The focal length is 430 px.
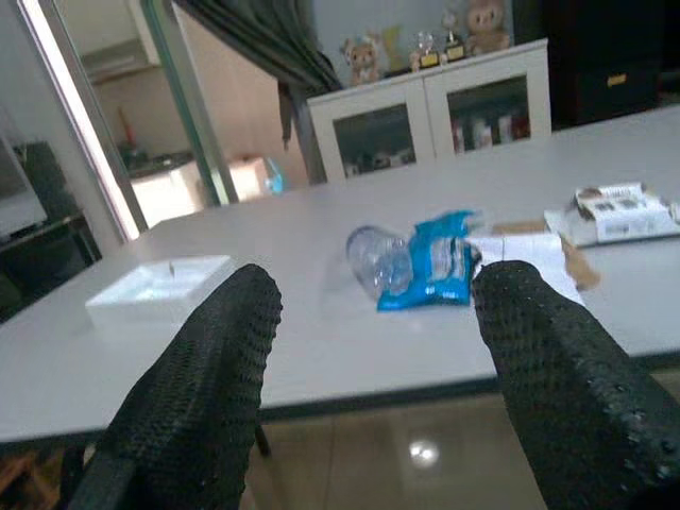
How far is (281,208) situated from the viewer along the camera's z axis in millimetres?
817

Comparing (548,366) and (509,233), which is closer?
(548,366)

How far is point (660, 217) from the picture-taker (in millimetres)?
390

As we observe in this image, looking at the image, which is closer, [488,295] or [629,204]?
[488,295]

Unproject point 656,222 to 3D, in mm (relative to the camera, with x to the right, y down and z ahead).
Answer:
(277, -32, 385)

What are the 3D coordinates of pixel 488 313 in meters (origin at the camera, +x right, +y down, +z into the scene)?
(0.032, 0.013, 0.098)

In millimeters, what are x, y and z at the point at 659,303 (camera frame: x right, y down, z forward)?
(220, 32, 303)

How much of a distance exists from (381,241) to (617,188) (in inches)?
10.23

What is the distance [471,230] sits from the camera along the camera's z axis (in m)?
0.511

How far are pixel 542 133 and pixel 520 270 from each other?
1.389 m

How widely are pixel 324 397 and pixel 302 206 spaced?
53.6cm

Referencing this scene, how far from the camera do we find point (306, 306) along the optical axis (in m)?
0.434

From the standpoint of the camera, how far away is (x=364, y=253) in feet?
1.362

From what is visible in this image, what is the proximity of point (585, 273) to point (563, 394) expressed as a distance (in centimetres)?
33.6

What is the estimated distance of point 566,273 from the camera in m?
0.362

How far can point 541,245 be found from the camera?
381 millimetres

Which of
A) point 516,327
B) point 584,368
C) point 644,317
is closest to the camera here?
point 584,368

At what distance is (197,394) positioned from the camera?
0.060m

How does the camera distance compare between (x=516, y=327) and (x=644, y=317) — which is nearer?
(x=516, y=327)

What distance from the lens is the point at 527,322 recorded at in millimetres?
79

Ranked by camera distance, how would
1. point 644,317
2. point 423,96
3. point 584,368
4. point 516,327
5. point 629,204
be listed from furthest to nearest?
point 423,96
point 629,204
point 644,317
point 516,327
point 584,368

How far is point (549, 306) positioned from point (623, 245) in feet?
1.219

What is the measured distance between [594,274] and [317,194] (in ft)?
1.871
